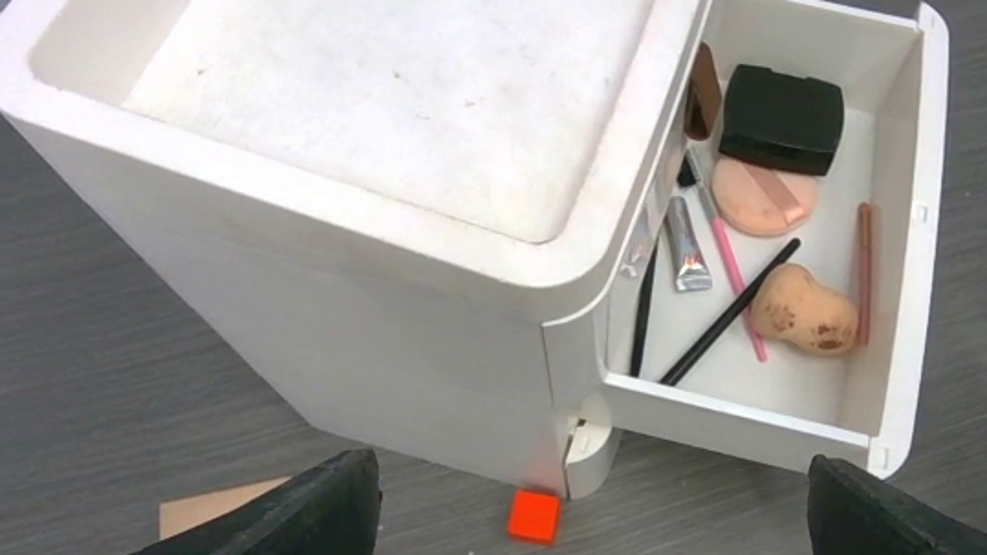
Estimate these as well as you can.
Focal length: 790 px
Looking at this image, would you say the gripper sits to the right of the black compact?
A: No
B: Yes
A
Right or left — which way should the gripper go to back away from the small tube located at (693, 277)?
A: right
B: left
B
Hey, in this wrist-cam shot, is the small tube down or up from the black compact?
A: up
B: down
B
So if the arm pushes the gripper 16 inches forward, do the fingertips end up past the small tube or not?
A: No
B: Yes
B
